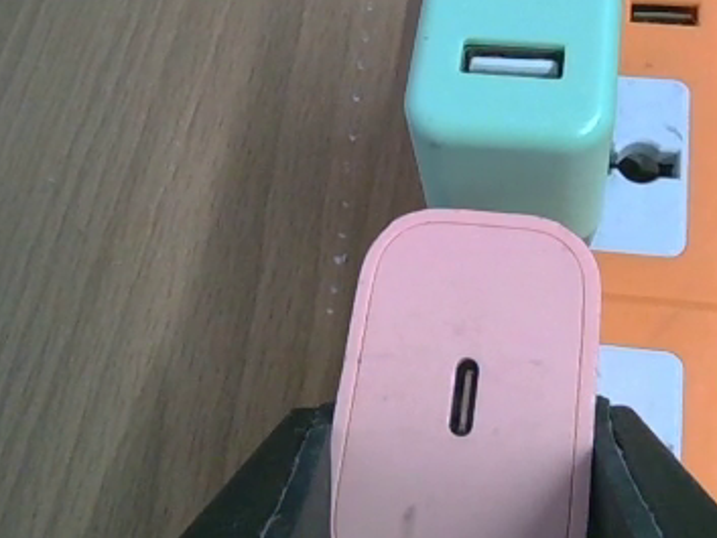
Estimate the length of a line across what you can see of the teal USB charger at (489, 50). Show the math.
Actual span ≈ 2.5 cm
Edge pixels: (414, 42), (618, 66)
Apparent span = √((618 − 414)² + (66 − 42)²) = 205 px
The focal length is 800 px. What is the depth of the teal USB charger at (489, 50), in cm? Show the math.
Distance = focal length × actual span / apparent span = 800 × 2.5 / 205 = 9.8 cm
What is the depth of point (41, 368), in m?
0.160
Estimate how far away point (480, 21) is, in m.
0.100
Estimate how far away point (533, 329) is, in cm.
8.7
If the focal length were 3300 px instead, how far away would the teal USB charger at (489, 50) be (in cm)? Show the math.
Distance = focal length × actual span / apparent span = 3300 × 2.5 / 205 = 40.2 cm
